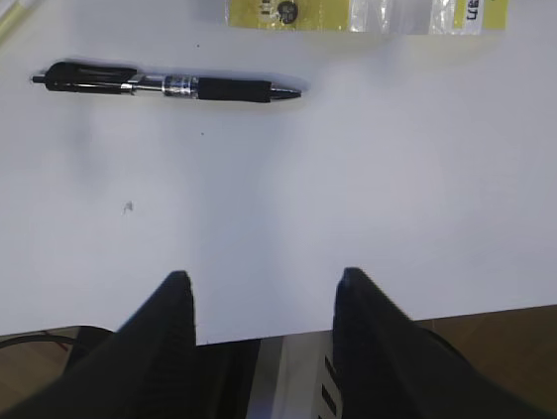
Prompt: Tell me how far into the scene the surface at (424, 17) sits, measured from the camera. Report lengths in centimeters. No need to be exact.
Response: 22 cm

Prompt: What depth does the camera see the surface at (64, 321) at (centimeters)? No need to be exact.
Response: 32 cm

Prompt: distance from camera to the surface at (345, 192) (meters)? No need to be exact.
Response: 0.27 m

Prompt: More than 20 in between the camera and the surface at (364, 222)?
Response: no

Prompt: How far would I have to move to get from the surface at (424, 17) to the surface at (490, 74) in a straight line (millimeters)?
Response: 47 mm

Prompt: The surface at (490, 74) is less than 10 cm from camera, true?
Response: no

